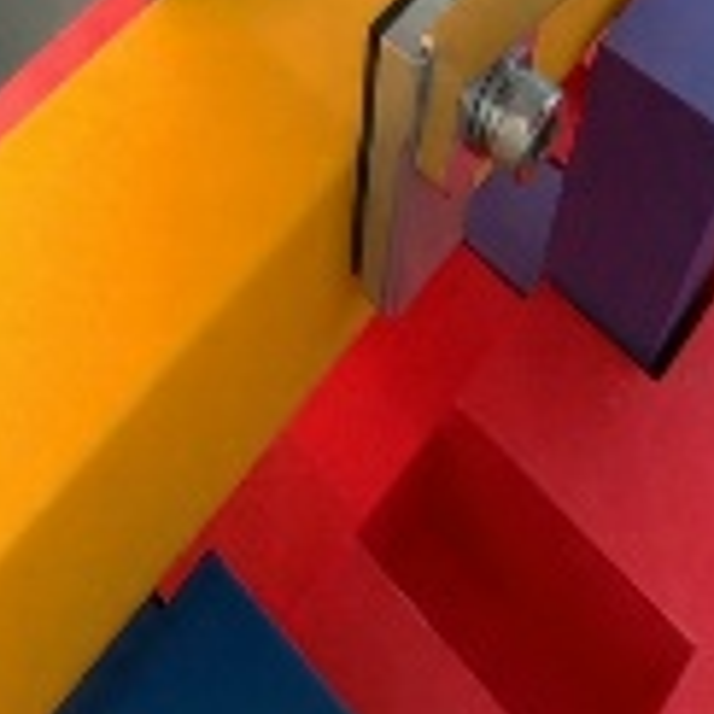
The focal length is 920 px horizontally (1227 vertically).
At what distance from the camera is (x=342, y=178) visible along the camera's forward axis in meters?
0.121

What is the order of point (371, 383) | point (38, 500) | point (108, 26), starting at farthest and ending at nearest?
point (108, 26) → point (371, 383) → point (38, 500)

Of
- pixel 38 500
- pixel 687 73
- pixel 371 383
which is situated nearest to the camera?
pixel 38 500

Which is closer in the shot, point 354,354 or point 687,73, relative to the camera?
point 687,73

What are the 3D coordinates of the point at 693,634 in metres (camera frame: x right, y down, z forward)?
(0.067, 0.042, 0.191)

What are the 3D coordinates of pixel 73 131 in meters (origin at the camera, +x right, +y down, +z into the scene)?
(-0.037, -0.022, 0.116)

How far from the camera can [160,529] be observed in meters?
0.118

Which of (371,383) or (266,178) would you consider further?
(371,383)

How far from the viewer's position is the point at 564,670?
232 millimetres

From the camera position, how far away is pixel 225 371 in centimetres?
11.6

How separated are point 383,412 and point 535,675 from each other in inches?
2.46

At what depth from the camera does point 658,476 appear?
20.4 cm

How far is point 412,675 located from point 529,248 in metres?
0.094

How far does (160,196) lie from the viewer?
115 millimetres

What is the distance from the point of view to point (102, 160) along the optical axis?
115mm

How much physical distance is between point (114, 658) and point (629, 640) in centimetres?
12.4

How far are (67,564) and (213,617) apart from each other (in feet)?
0.106

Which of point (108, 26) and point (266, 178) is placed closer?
point (266, 178)

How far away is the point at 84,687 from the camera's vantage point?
0.124 metres

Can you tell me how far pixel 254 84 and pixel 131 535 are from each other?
0.049 metres

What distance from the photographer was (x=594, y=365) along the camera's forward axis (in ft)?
0.705

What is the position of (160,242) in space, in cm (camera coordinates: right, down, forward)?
(-2.4, -1.1, 11.1)
